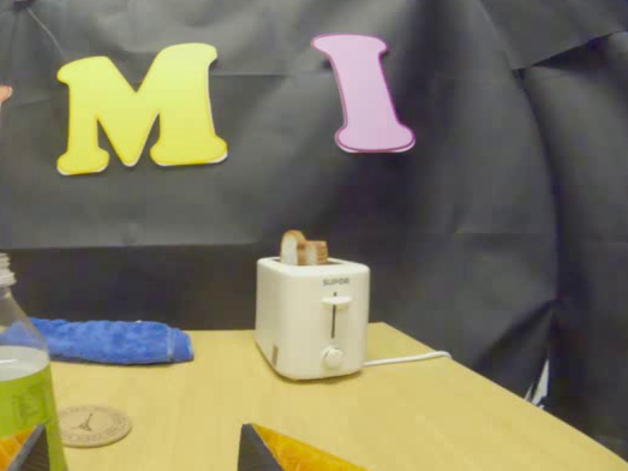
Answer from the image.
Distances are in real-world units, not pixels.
- distance between the spot at pixel column 41, row 452 and the spot at pixel column 269, row 243: 631 mm
- camera depth of the spot at pixel column 41, row 452: 92 mm
- the spot at pixel column 18, row 141 ↔ the spot at pixel column 289, row 126 distance: 603 mm
- sensor-to-spot at pixel column 59, row 467 distance: 144 mm
- the spot at pixel column 312, row 182 z-depth: 729 mm
